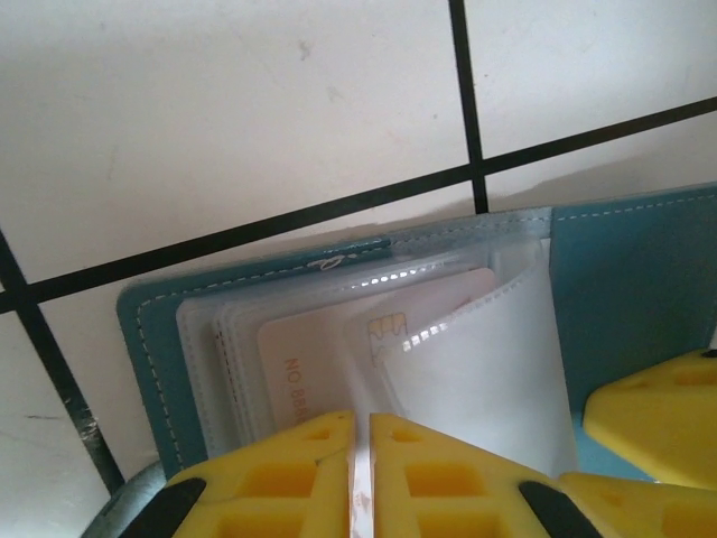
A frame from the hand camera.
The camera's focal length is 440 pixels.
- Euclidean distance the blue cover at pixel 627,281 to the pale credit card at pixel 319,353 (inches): 3.8
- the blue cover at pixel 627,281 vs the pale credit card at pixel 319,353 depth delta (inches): 1.4
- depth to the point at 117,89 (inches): 3.1
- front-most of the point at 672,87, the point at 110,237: point at 110,237
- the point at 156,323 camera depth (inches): 3.5
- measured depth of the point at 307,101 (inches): 3.6
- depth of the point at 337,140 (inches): 3.7
